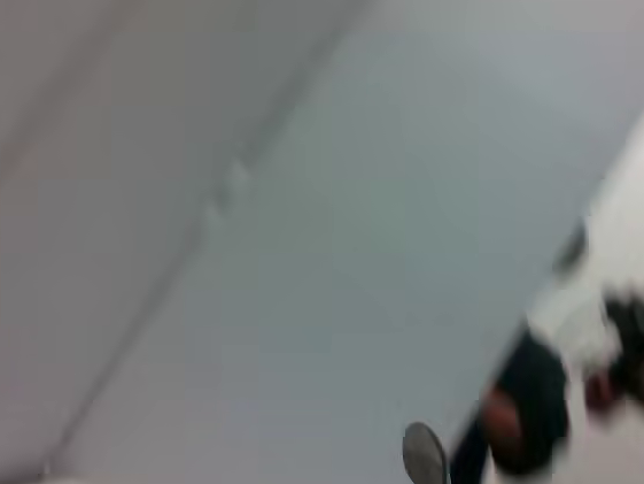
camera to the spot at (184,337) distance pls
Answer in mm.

895 millimetres.

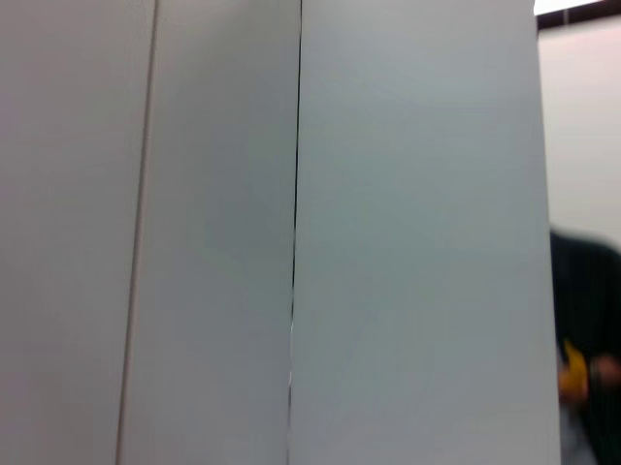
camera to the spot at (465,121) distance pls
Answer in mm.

998 millimetres.

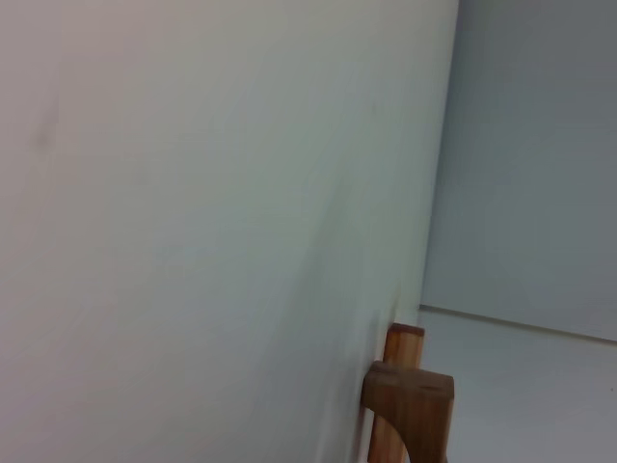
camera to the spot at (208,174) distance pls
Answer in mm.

71 millimetres.

